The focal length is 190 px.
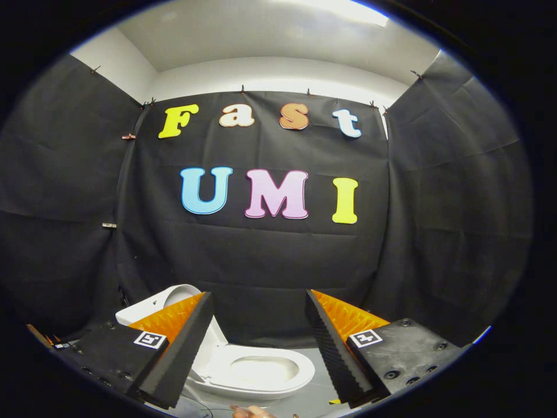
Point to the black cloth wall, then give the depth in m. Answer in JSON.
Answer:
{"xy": [256, 262], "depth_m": 1.031}

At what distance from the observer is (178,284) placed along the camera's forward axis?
101.4 centimetres

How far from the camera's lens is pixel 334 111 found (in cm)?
140.4

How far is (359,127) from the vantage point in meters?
1.382

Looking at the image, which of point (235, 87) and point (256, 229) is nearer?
point (256, 229)

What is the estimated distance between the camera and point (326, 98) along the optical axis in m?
1.459

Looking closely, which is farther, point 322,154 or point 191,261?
point 322,154

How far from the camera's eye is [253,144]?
1225 millimetres

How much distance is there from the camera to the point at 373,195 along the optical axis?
46.64 inches

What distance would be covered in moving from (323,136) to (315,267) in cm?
103.9

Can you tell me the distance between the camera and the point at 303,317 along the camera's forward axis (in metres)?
0.989

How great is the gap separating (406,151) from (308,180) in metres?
0.827

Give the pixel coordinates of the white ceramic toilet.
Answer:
[256,371]

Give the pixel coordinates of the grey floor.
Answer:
(318, 401)

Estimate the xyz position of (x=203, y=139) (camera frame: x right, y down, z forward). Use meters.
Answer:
(-0.525, -0.583, 1.204)

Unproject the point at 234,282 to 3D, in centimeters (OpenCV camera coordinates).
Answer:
(-25.1, 49.3, 101.7)

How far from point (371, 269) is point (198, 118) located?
1768 millimetres

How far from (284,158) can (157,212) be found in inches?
35.90

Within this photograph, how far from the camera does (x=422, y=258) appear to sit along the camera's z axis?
78.2cm
